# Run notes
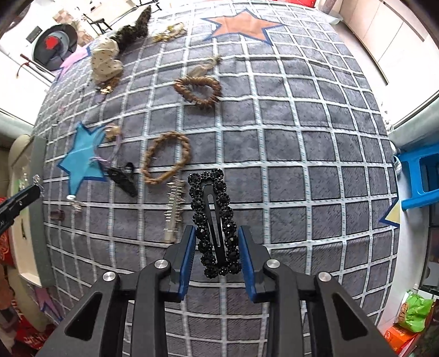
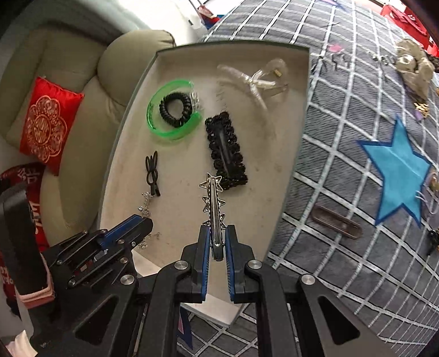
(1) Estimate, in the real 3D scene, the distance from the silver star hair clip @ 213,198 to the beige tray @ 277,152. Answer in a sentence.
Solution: That's roughly 8.0 centimeters.
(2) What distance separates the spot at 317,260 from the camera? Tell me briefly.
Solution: Depth: 13.8 centimeters.
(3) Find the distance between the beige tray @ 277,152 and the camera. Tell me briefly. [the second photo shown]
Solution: 16.1 centimeters, roughly.
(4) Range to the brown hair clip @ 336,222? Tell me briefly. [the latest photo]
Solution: Somewhere near 13.7 centimeters.
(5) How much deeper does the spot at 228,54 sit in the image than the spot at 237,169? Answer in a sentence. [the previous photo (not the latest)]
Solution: The spot at 228,54 is 3.3 centimeters farther back.
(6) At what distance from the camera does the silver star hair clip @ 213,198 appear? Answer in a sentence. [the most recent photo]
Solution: The silver star hair clip @ 213,198 sits about 12.8 centimeters away.
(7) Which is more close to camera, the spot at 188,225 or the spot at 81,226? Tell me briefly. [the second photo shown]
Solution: The spot at 188,225, I think.
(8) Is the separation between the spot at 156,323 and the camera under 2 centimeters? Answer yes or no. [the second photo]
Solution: no
